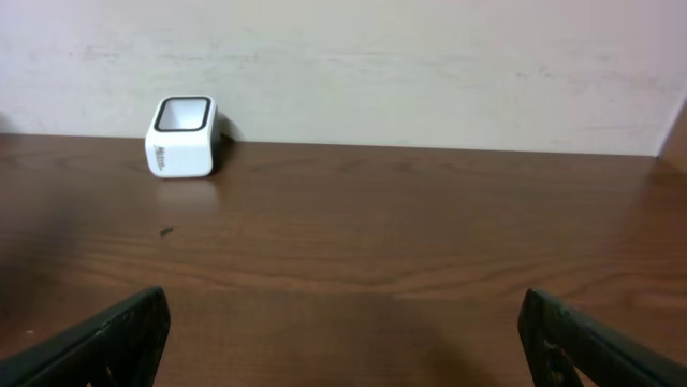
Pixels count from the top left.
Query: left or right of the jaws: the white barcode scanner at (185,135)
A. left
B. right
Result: A. left
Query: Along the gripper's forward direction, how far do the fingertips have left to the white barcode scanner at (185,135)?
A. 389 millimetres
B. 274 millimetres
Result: A. 389 millimetres
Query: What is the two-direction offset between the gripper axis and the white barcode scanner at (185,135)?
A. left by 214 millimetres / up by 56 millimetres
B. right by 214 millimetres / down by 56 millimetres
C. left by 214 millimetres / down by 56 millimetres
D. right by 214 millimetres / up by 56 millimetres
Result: C. left by 214 millimetres / down by 56 millimetres
